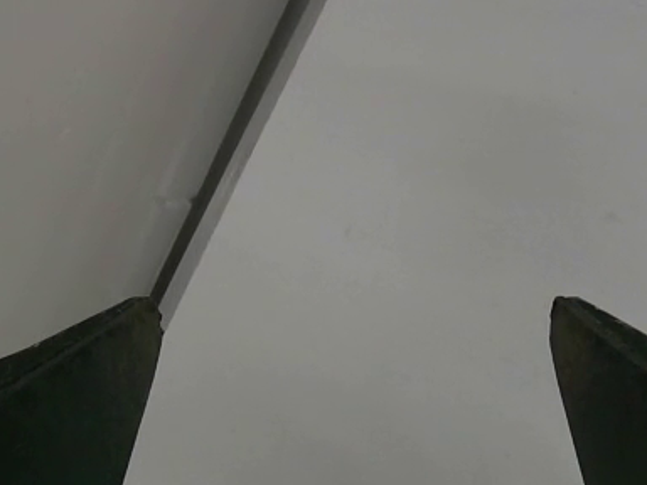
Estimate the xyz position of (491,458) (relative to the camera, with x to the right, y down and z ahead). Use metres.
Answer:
(0.083, 0.107, 0.322)

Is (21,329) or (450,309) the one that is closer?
(450,309)

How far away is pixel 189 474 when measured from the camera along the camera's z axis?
411 mm

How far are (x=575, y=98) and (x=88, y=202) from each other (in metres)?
0.338

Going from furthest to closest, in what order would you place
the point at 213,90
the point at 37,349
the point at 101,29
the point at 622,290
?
the point at 213,90 → the point at 101,29 → the point at 622,290 → the point at 37,349

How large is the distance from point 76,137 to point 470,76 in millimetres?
268

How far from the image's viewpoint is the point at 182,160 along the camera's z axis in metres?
0.541

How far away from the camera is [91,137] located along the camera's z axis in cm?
47.1

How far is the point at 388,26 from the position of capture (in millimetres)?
446

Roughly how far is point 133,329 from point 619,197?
0.892 feet

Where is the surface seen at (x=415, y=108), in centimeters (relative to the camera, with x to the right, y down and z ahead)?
(5.8, -8.5, 41.2)

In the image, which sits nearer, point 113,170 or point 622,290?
point 622,290

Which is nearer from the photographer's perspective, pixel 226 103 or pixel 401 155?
pixel 401 155

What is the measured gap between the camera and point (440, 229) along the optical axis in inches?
14.81

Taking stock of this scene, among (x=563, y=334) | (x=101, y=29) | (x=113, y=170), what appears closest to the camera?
(x=563, y=334)

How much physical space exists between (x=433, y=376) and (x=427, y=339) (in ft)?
0.068

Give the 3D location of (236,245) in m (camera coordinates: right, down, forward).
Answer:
(-0.058, 0.002, 0.451)

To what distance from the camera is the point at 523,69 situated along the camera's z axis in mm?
382

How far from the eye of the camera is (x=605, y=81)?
35.3 cm

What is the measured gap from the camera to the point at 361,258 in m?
0.398

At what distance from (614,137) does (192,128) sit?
12.95 inches

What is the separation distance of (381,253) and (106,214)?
224 millimetres

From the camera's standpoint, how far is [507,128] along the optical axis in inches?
14.74
